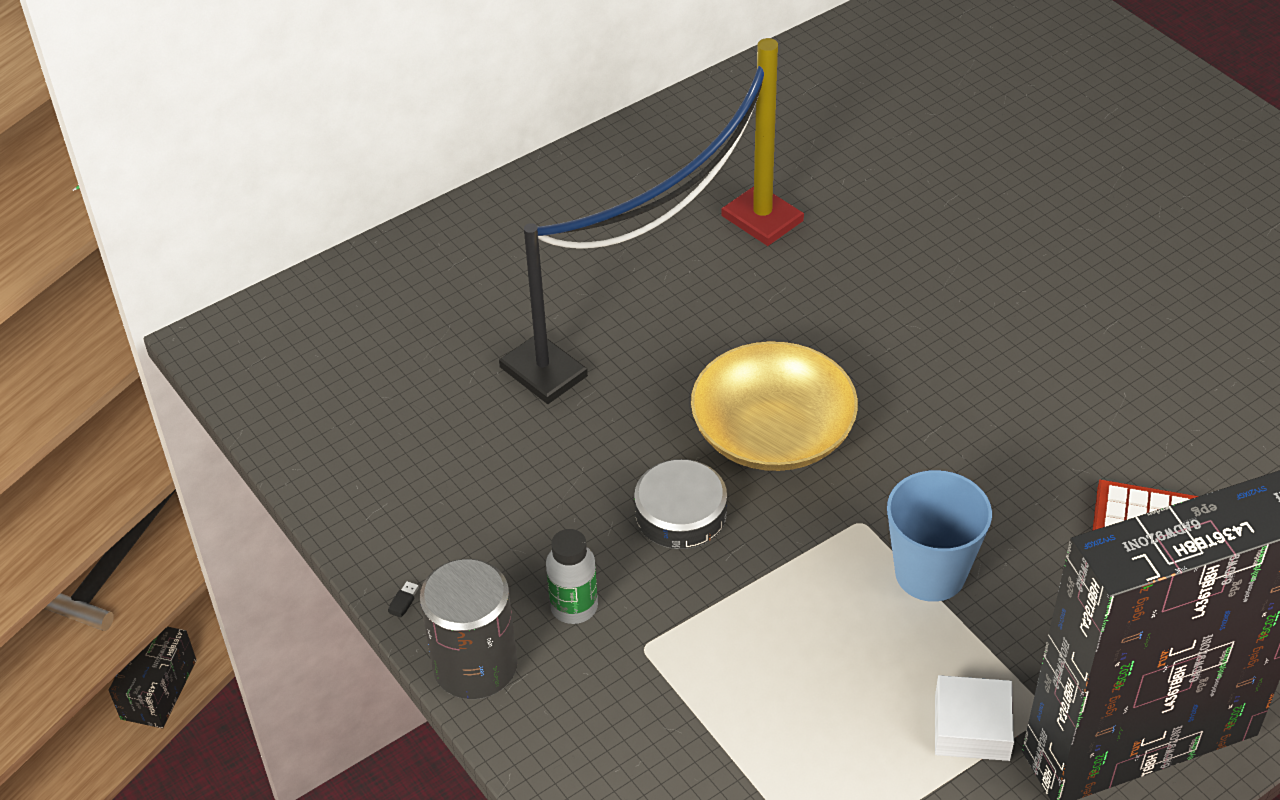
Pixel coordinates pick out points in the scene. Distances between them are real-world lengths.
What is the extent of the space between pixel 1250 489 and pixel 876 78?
92.5cm

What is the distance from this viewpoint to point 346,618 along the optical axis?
8.079ft

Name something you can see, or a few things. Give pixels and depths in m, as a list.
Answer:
- can (469,628): 1.574 m
- box (974,718): 1.593 m

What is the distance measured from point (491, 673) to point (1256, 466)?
749 mm

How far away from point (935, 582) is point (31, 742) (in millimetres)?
1320

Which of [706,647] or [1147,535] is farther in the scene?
[706,647]

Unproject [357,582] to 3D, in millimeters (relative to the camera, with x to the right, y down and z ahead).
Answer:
(-256, 166, 1742)

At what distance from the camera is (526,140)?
2124 mm

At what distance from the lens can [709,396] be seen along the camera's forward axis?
1.856m

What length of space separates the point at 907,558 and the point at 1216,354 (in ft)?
1.488

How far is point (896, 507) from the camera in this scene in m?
1.693

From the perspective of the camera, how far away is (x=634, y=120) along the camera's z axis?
7.126ft

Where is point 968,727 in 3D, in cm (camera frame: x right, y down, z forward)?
(27.2, 27.1, 158.7)

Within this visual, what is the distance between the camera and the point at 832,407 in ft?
6.075

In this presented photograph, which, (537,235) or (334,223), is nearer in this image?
(537,235)

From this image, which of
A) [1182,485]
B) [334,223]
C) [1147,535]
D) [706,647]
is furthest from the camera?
[334,223]

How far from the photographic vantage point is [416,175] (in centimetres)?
205.4

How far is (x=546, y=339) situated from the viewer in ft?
6.145
